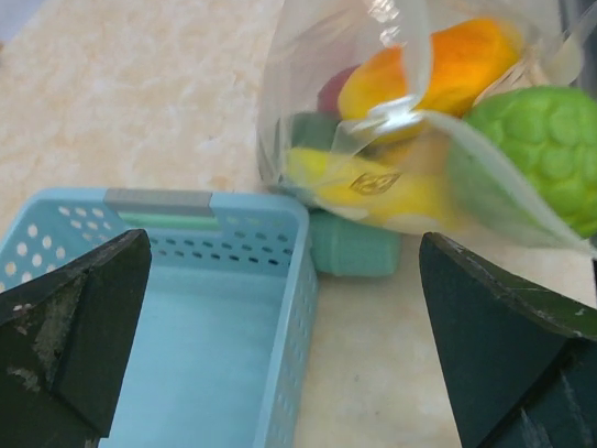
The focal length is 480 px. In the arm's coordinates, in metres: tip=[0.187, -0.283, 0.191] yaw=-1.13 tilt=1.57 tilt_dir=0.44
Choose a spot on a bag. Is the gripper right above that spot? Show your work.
Bag: at (533, 107)
Where the gripper would land: (363, 402)
Offset right in the picture ~ 0.100 m
Offset up in the picture ~ 0.068 m
Picture right, in the arm's axes = (cos(yaw), sin(yaw)) = (cos(-1.13), sin(-1.13)) = (0.427, -0.904)
Picture up, in the arm's axes = (-sin(yaw), cos(yaw)) = (0.904, 0.427)
Move = offset right * picture right + offset up * picture up = 0.100 * (0.427, -0.904) + 0.068 * (0.904, 0.427) = (0.104, -0.061) m
Goal = tip + move = (0.187, -0.283) + (0.104, -0.061) = (0.291, -0.344) m
Distance to move = sqrt(0.104**2 + (-0.061)**2) = 0.121 m
Lined up (within 0.02 m)? 0.121 >= 0.02, so no
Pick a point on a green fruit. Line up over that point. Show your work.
Green fruit: at (552, 129)
Where the gripper would land: (363, 402)
Offset right in the picture ~ 0.103 m
Offset up in the picture ~ 0.056 m
Picture right, in the arm's axes = (cos(yaw), sin(yaw)) = (cos(-1.13), sin(-1.13)) = (0.427, -0.904)
Picture up, in the arm's axes = (-sin(yaw), cos(yaw)) = (0.904, 0.427)
Move = offset right * picture right + offset up * picture up = 0.103 * (0.427, -0.904) + 0.056 * (0.904, 0.427) = (0.095, -0.069) m
Goal = tip + move = (0.187, -0.283) + (0.095, -0.069) = (0.282, -0.352) m
Distance to move = sqrt(0.095**2 + (-0.069)**2) = 0.117 m
Lined up to begin with (within 0.02 m)? 0.117 >= 0.02, so no
